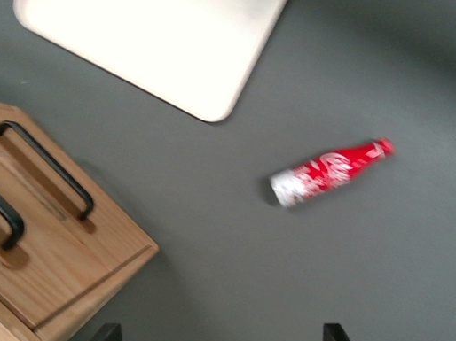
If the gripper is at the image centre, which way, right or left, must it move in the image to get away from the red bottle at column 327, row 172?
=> Left.
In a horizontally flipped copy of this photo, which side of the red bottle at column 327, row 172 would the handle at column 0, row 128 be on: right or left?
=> Right.
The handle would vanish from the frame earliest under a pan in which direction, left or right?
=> Right.
